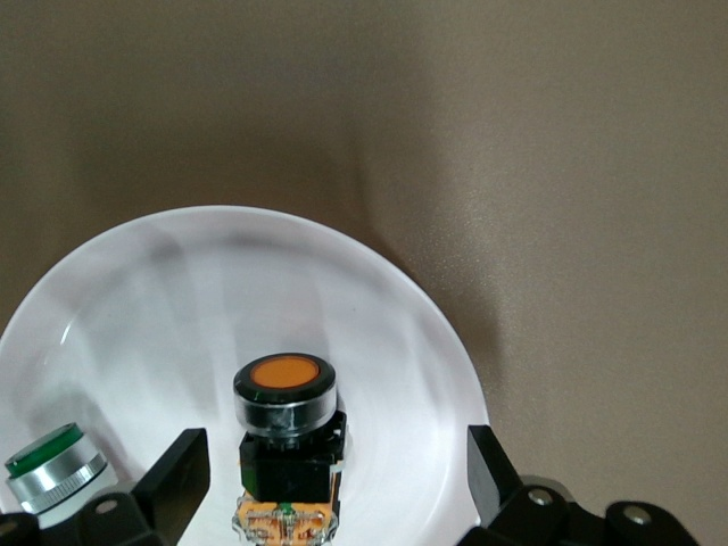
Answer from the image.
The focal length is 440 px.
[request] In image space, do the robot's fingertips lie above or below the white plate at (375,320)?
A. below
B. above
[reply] A.
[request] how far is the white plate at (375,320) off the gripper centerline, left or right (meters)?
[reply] right 0.014 meters
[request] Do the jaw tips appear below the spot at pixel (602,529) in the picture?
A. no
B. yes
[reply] A.
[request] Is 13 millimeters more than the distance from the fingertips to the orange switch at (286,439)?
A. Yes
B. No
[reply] B.
